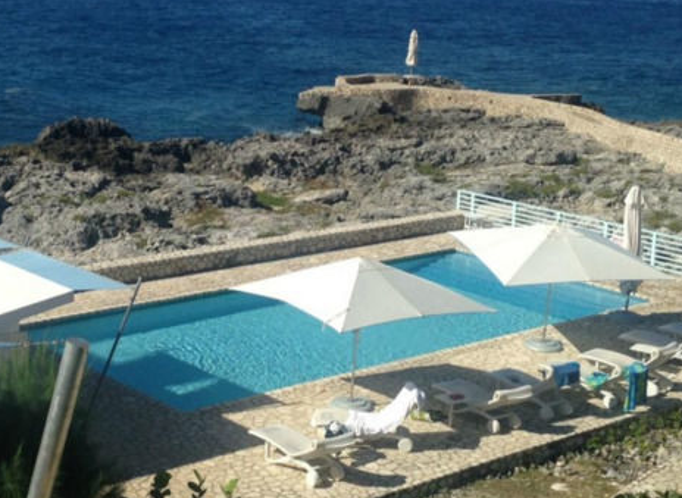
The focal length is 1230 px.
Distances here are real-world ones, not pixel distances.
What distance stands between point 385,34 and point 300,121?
31.4 m

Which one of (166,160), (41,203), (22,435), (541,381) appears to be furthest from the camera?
(166,160)

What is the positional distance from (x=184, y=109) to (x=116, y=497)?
139ft

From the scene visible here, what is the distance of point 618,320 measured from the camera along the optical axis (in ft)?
52.6

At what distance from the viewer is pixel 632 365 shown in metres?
13.3

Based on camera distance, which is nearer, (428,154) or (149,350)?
(149,350)

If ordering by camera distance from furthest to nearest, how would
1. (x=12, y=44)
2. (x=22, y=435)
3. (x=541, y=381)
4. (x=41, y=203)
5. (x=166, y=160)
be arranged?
1. (x=12, y=44)
2. (x=166, y=160)
3. (x=41, y=203)
4. (x=541, y=381)
5. (x=22, y=435)

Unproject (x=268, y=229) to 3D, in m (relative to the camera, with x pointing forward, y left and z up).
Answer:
(23.07, 1.37, 0.36)

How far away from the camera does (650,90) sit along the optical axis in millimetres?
59334

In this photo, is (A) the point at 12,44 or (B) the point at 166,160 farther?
(A) the point at 12,44

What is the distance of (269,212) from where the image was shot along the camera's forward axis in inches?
993

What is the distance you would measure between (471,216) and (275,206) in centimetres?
639

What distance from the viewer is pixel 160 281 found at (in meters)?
16.6

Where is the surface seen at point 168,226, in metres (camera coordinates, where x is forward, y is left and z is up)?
(23.06, 3.27, 0.42)

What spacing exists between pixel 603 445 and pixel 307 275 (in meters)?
3.32

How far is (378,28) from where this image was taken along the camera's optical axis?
7936cm

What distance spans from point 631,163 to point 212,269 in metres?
16.3

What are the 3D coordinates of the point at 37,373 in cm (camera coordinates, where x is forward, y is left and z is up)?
(819, 206, -85)

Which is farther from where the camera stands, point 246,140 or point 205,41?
point 205,41

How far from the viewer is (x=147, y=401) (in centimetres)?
1238

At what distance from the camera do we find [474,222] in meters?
21.3

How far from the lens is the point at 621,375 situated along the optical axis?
44.3 feet

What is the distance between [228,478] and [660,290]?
9.57 metres
